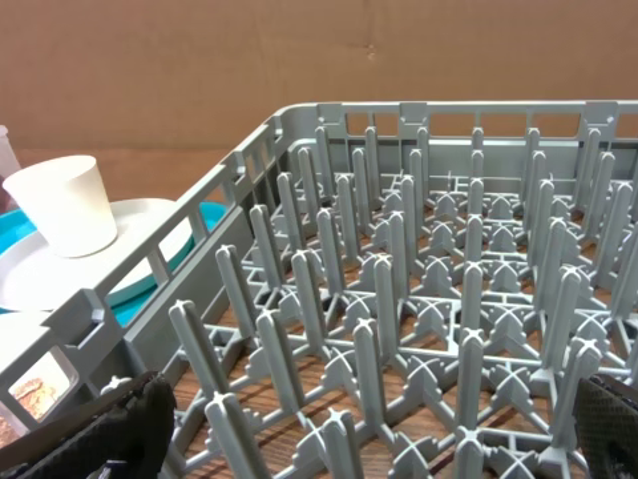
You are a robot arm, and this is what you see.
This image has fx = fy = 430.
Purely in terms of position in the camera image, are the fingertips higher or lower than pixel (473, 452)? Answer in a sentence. The fingertips are higher in the camera image.
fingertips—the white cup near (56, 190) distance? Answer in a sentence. The distance from the fingertips to the white cup near (56, 190) is 42.0 cm.
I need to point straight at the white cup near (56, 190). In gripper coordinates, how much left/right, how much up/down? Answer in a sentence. The in-plane displacement from the gripper axis to the white cup near (56, 190) amounts to 29.1 cm left and 5.2 cm down.
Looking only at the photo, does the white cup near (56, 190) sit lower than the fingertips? No.
